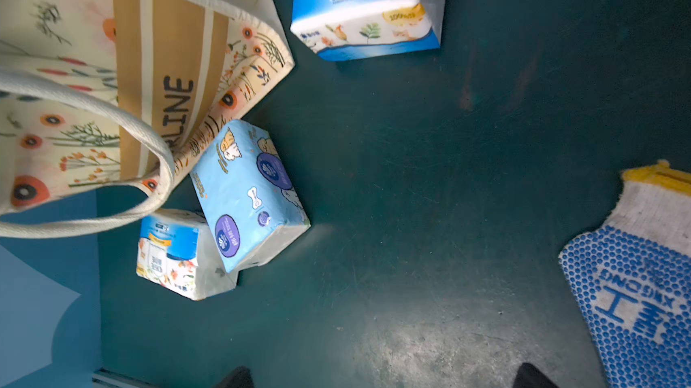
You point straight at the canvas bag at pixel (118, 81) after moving 24cm left and 9cm up.
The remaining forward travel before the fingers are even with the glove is 8cm.
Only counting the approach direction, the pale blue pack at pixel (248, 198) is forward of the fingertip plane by 22cm.
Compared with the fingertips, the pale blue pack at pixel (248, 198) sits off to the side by 14cm left.
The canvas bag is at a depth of 25cm.
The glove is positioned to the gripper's right.
